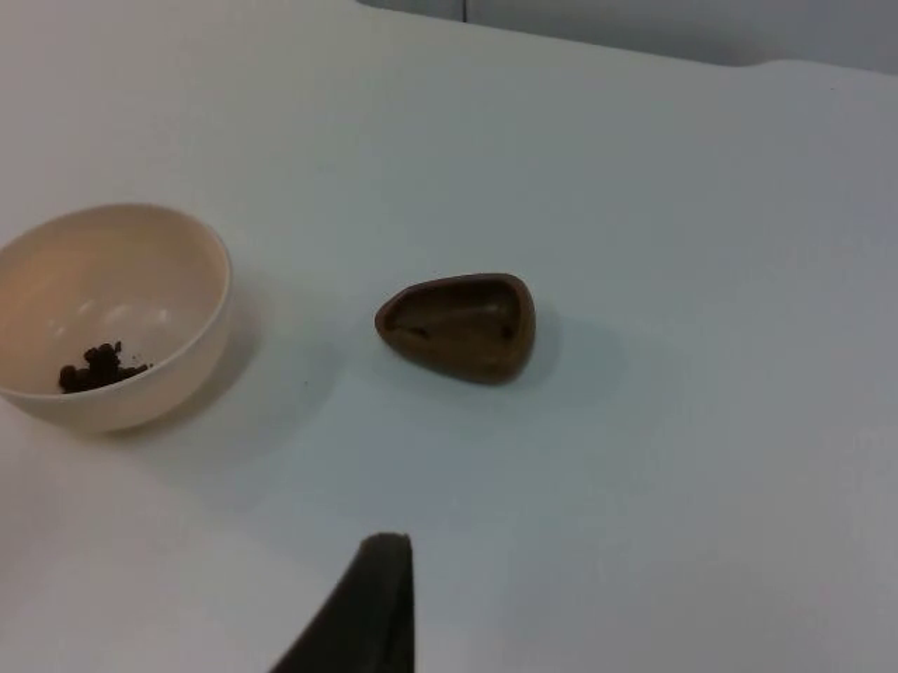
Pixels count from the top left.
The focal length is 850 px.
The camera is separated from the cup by 52 cm.
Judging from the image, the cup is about 9 cm long.
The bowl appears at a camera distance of 53 cm.
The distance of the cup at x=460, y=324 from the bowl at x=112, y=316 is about 22 cm.
